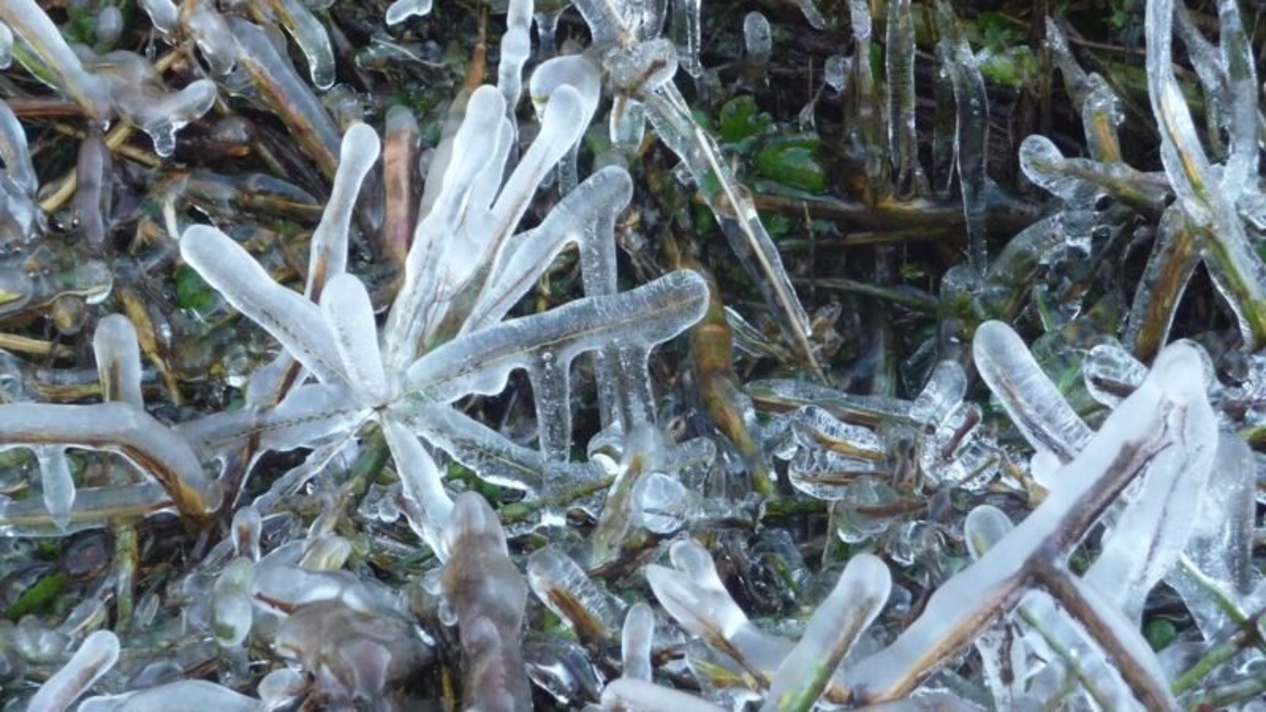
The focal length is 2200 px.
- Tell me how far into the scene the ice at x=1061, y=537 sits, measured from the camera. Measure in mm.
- I'd say 338mm.
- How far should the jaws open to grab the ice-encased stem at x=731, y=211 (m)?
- Somewhere near 0.008m.
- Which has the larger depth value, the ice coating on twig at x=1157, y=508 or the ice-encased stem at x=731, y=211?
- The ice-encased stem is further away.
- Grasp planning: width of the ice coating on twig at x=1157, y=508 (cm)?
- roughly 1.1cm
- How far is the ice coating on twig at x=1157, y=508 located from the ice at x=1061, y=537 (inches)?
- Best guess: 0.8in.
